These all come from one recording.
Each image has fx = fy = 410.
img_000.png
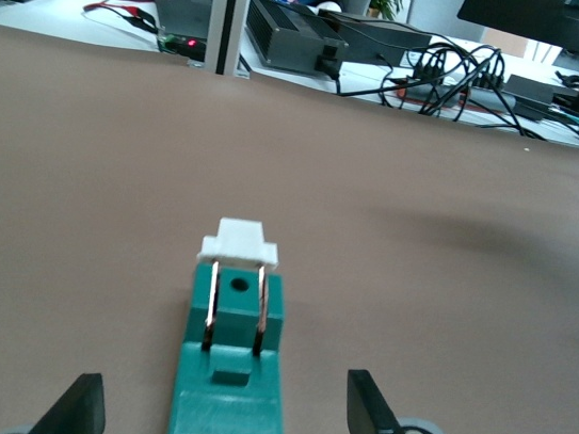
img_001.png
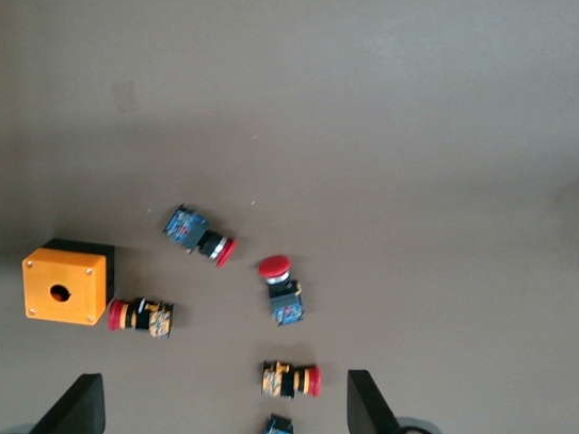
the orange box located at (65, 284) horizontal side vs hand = Left
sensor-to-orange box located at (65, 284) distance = 44.5cm
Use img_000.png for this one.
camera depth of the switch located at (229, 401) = 15.4cm
